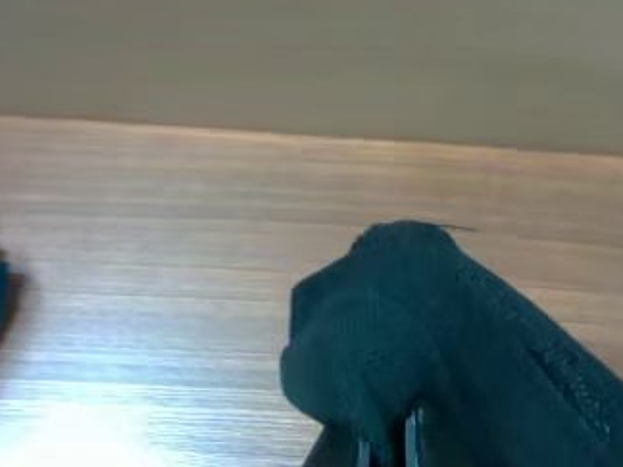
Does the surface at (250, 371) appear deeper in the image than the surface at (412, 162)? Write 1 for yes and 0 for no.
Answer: 0
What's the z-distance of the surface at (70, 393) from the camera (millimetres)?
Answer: 443
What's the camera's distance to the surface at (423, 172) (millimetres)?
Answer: 519
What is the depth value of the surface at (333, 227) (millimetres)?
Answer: 497
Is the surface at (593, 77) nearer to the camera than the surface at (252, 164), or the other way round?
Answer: surface at (593, 77)
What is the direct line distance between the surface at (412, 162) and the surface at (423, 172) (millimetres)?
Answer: 15
